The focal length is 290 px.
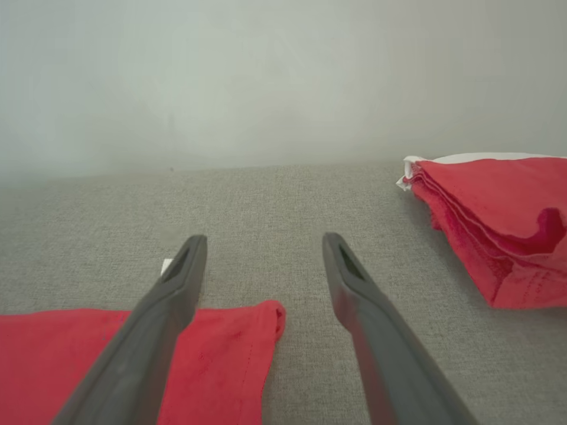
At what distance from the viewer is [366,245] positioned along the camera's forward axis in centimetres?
23.0

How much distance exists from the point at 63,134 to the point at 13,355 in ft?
1.38

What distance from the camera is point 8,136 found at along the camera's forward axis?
18.03 inches

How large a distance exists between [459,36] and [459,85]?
0.06m

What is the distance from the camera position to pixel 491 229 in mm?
174

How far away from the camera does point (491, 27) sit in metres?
0.38

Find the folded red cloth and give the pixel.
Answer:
(517, 224)

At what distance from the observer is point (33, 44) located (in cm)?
37.6

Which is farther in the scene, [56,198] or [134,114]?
[134,114]

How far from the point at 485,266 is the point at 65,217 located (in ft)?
1.15

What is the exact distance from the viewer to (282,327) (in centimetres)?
17.7

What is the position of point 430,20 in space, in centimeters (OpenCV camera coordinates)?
(18.1, -23.6, 37.2)

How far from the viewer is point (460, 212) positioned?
7.84 inches

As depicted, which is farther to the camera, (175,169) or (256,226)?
(175,169)

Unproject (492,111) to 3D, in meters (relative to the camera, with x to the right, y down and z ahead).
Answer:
(0.313, -0.151, 0.446)

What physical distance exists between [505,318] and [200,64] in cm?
43.0

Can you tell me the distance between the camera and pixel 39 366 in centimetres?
15.3

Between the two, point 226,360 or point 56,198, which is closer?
point 226,360
